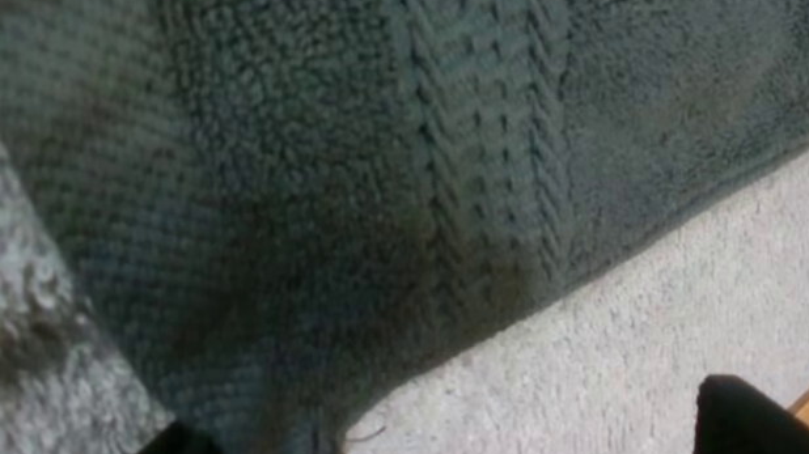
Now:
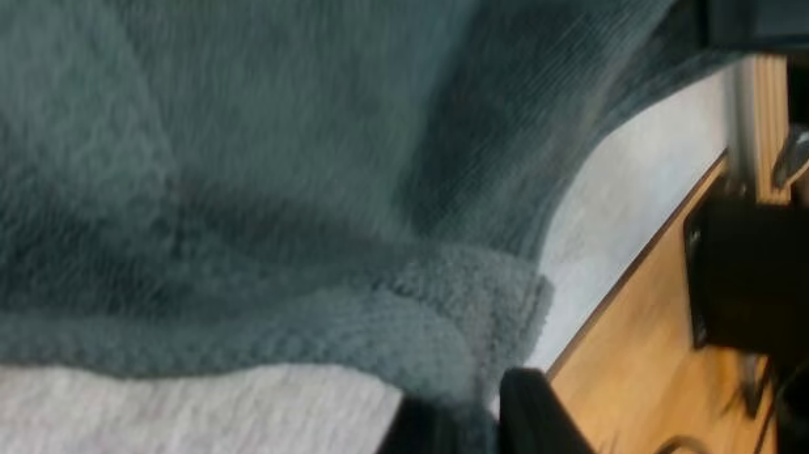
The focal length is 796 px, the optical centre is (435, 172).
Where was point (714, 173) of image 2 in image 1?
out of view
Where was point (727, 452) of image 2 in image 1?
out of view
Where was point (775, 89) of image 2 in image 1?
out of view
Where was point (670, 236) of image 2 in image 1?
out of view
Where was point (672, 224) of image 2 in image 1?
out of view
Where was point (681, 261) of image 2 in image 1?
out of view
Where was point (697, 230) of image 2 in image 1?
out of view
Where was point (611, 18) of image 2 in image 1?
out of view
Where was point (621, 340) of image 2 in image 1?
out of view
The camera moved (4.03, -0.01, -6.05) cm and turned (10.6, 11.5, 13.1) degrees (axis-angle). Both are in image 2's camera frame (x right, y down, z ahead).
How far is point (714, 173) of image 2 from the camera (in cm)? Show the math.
In image 1: out of view, so can't triangulate
Depth ≈ 51.2 cm
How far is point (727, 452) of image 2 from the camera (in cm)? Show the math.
In image 1: out of view, so can't triangulate
Depth ≈ 58.5 cm
